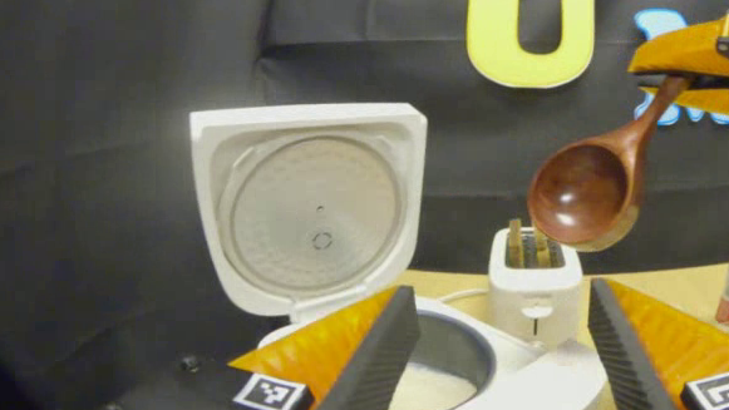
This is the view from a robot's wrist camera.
* **the surface at <602, 112> distance from the surface at <512, 6>:** 36.9cm
* **estimated 3D distance, the surface at <164, 126> to the surface at <325, 280>:** 59.2cm
* **measured depth of the surface at <164, 126>:** 81.8cm
* **measured depth of the surface at <602, 112>:** 79.1cm
* **distance from the surface at <177, 63> to the surface at <523, 252>:** 83.8cm
* **depth at the surface at <325, 280>:** 48.7cm
* **the surface at <512, 6> depth (from camera):** 78.3cm
* **more distant of the surface at <659, 354> / the surface at <177, 63>:** the surface at <177, 63>
